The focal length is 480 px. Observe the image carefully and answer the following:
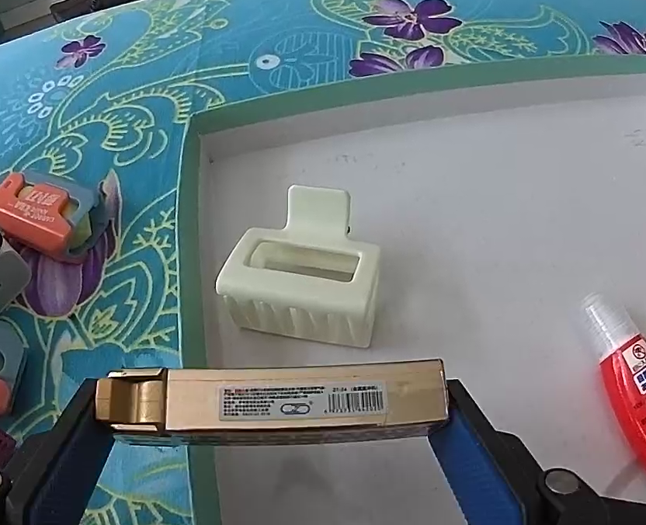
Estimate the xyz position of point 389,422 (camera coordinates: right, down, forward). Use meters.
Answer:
(0.015, 0.035, 0.100)

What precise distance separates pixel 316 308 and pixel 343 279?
20mm

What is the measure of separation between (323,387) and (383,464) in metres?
0.062

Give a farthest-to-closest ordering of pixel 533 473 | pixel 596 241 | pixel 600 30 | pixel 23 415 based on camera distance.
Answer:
1. pixel 600 30
2. pixel 596 241
3. pixel 23 415
4. pixel 533 473

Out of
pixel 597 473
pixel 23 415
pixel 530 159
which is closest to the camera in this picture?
pixel 597 473

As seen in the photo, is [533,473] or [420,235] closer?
[533,473]

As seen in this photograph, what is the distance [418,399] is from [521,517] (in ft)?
0.129

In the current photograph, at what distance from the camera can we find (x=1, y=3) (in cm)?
125.1

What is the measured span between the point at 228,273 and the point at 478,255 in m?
0.101

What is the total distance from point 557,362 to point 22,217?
0.811ft

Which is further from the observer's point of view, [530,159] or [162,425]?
[530,159]

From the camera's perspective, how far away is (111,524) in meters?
0.137

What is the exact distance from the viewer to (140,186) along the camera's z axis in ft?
0.757

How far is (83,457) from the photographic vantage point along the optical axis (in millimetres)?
85

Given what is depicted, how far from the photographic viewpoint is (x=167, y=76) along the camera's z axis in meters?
0.276

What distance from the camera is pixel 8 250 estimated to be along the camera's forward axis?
187mm

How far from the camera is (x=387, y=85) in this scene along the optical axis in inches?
8.61

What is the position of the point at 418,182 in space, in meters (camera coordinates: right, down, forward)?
(0.044, -0.036, 0.213)

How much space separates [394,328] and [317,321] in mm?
34

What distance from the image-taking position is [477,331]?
6.71 inches

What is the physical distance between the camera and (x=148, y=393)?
0.324 feet

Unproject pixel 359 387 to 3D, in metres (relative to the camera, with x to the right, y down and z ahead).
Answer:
(0.009, 0.028, 0.104)
